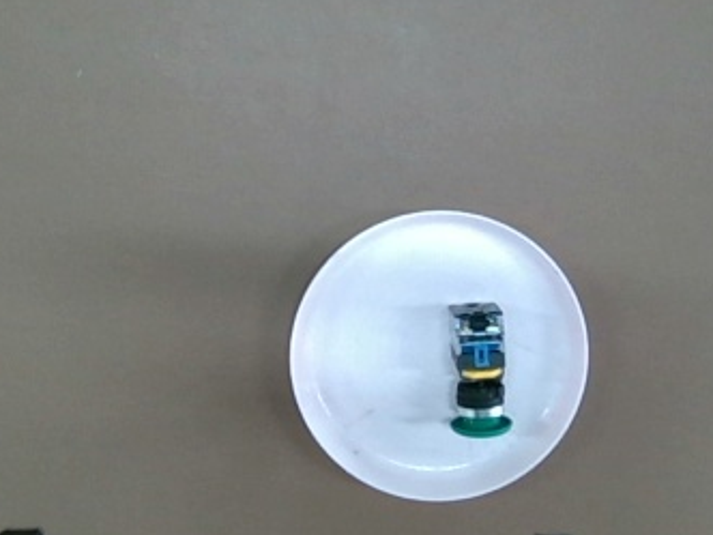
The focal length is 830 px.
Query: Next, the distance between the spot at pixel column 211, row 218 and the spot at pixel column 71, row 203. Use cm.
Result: 9 centimetres
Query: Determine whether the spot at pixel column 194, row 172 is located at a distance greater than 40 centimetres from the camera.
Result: Yes
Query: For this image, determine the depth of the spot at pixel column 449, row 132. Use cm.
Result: 52 centimetres
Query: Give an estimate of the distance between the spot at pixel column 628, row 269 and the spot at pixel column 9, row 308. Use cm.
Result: 40 centimetres
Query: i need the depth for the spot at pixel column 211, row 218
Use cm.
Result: 53 centimetres
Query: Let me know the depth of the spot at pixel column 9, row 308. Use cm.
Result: 53 centimetres
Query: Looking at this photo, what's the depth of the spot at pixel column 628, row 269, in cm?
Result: 53 centimetres
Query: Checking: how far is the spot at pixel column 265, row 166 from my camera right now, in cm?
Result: 52 centimetres
